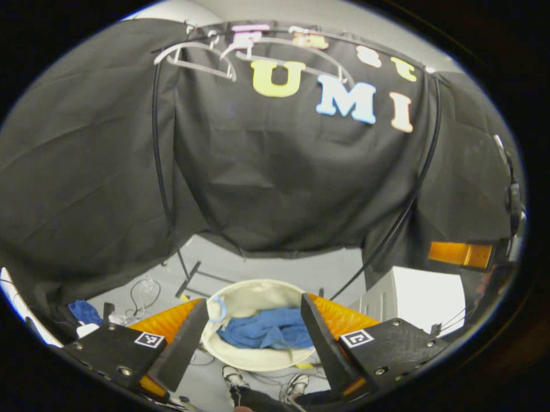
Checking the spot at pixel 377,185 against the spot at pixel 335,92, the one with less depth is the spot at pixel 335,92.
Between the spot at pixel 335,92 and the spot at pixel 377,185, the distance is 69.4cm.
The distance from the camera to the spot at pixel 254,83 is 86.1cm.
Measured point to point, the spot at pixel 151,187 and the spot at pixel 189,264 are 61.1cm apart.
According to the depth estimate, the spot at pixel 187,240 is 121.3cm from the camera.
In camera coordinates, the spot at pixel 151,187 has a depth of 91.9cm.
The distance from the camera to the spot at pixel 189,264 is 103.0cm.
